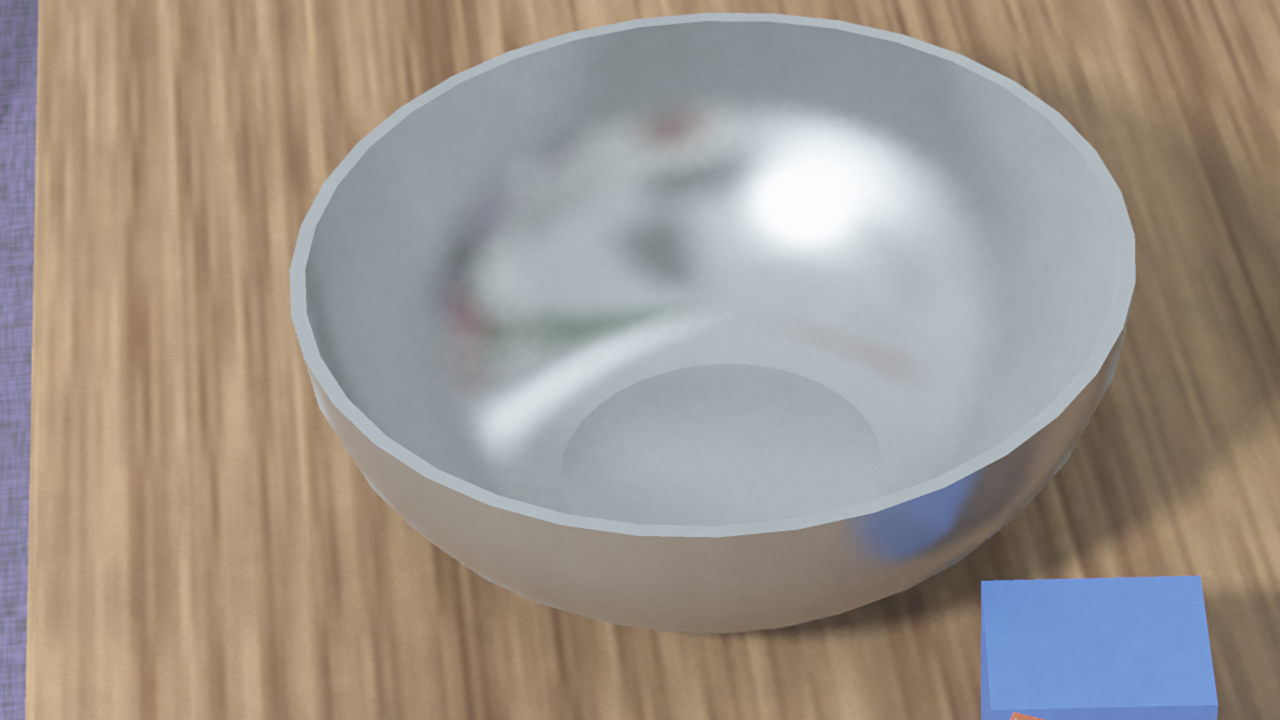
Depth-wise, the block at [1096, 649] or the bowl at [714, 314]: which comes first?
block
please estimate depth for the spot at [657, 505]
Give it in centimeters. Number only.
77.4
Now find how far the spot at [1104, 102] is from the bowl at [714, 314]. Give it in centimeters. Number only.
11.9
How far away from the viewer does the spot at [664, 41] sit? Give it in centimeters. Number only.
81.0
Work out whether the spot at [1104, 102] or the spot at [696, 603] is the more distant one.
spot at [1104, 102]
